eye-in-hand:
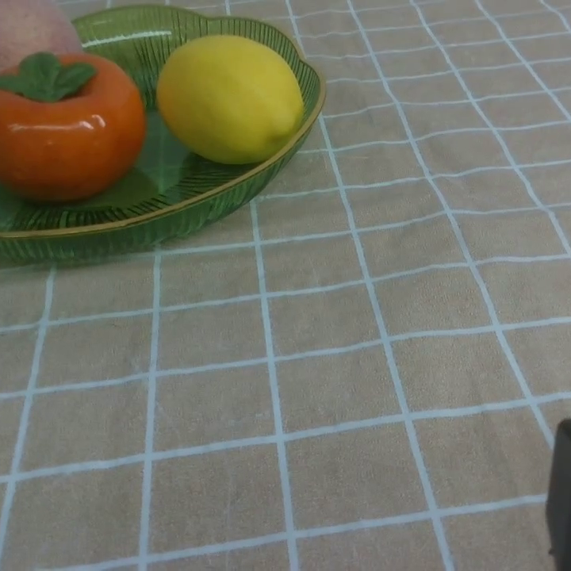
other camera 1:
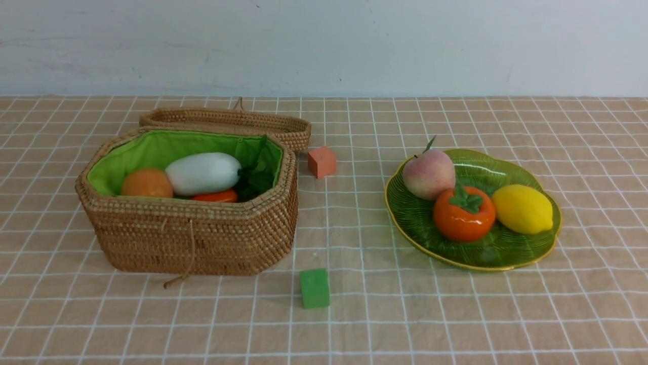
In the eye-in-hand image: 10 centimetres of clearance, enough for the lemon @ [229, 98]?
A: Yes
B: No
A

